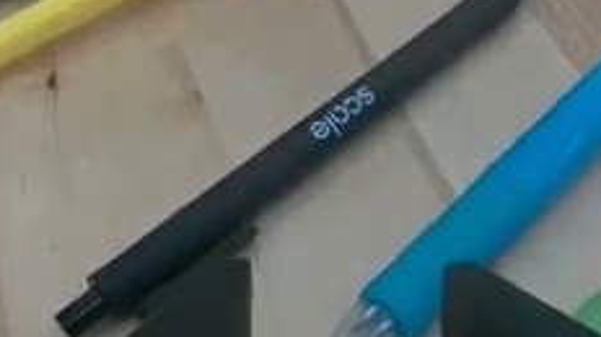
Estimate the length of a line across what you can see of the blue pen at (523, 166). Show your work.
True size ≈ 1.5 cm
Endpoints: (505, 147), (556, 203)
Size in pixels = √((556 − 505)² + (203 − 147)²) = 76 px
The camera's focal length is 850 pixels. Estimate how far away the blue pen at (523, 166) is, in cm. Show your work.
Distance = focal length × true size ÷ size in pixels = 850 × 1.5 ÷ 76 = 16.8 cm
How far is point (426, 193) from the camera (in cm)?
18.1
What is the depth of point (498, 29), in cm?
21.2
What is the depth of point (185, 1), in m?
0.223
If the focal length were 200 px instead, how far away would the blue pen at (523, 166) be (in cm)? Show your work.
Distance = focal length × true size ÷ size in pixels = 200 × 1.5 ÷ 76 = 3.9 cm
